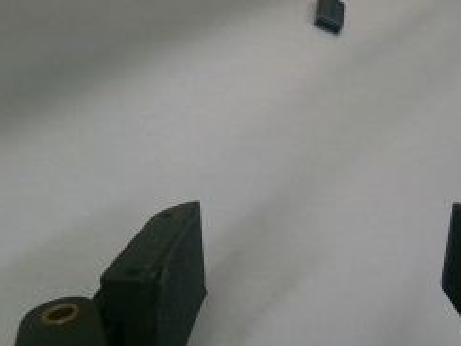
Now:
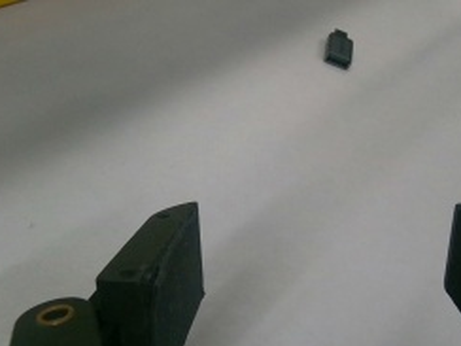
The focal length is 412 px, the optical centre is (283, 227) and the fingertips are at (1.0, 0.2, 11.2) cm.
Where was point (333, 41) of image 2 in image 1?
[324, 3]
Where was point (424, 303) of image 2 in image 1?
[416, 298]
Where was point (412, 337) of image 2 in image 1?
[404, 332]
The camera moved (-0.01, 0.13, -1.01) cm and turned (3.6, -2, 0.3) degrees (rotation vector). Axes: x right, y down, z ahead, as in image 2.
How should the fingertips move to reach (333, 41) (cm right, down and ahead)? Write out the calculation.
In image 1: (324, 3)
Lens distortion: small
Corrected for the turn = (324, 3) rotated by (-3.6, 2, -0.3) degrees = (336, 34)
Parallax in y = 34 - 41 = -7 px, too small to triangulate
Depth ≈ 22.4 cm
Right of the camera = (x - centre x) × depth / focal length = (333 - 283) × 22.4 / 412 = 2.7 cm
Down from the camera = (y - centre y) × depth / focal length = (41 - 227) × 22.4 / 412 = -10.1 cm
Offset = (right, down, depth) - fingertips = (2.7, -10.1, 22.4) - (1.0, 0.2, 11.2) = (1.7, -10.3, 11.2) cm
Between the fingers? no
